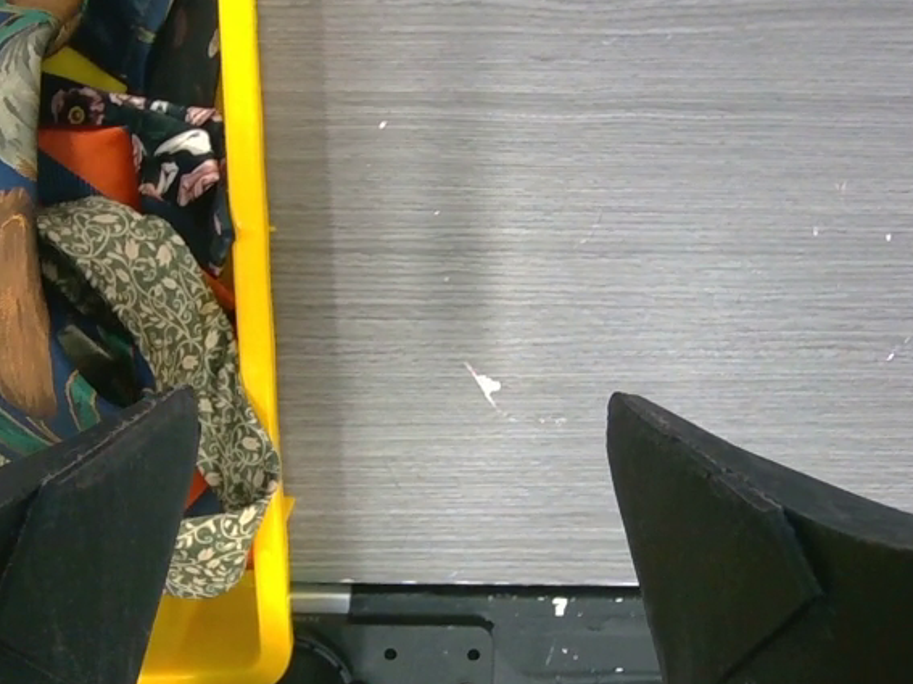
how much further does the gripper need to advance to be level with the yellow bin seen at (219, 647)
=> 0.006 m
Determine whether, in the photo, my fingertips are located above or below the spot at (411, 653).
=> Above
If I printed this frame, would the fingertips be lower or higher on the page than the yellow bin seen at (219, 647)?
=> Higher
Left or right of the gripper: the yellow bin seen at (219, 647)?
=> Left
